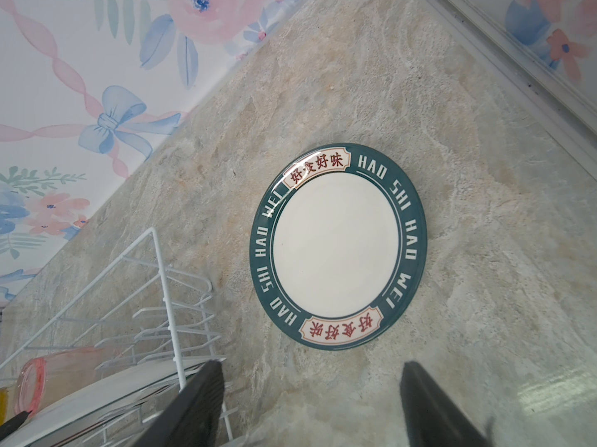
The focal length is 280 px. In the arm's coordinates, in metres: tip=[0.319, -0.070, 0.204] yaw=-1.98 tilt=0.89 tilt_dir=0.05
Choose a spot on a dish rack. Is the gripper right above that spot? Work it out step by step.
Dish rack: pixel (153, 327)
Going straight down, the gripper lands at: (408, 332)
Gap right in the image ≈ -0.374 m
Gap up in the image ≈ -0.001 m
Image right, in the arm's axes = (cos(yaw), sin(yaw)) = (cos(-1.98), sin(-1.98)) = (-0.398, -0.917)
Image up, in the arm's axes = (-sin(yaw), cos(yaw)) = (0.917, -0.398)
Move = gap right × image right + gap up × image up = -0.374 × (-0.398, -0.917) + (-0.001) × (0.917, -0.398) = (0.148, 0.343) m
Target = tip + move = (0.319, -0.070) + (0.148, 0.343) = (0.467, 0.273) m
Distance to move = √(0.148² + 0.343²) = 0.374 m
Lined up (within 0.02 m)? 0.374 ≥ 0.02, so no
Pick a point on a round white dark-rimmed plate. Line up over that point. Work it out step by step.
Round white dark-rimmed plate: pixel (339, 226)
Going straight down, the gripper lands at: (408, 332)
Gap right in the image ≈ -0.060 m
Gap up in the image ≈ 0.100 m
Image right, in the arm's axes = (cos(yaw), sin(yaw)) = (cos(-1.98), sin(-1.98)) = (-0.398, -0.917)
Image up, in the arm's axes = (-sin(yaw), cos(yaw)) = (0.917, -0.398)
Move = gap right × image right + gap up × image up = -0.060 × (-0.398, -0.917) + 0.100 × (0.917, -0.398) = (0.116, 0.015) m
Target = tip + move = (0.319, -0.070) + (0.116, 0.015) = (0.435, -0.055) m
Distance to move = √(0.116² + 0.015²) = 0.117 m
Lined up to begin with (within 0.02 m)? 0.117 ≥ 0.02, so no
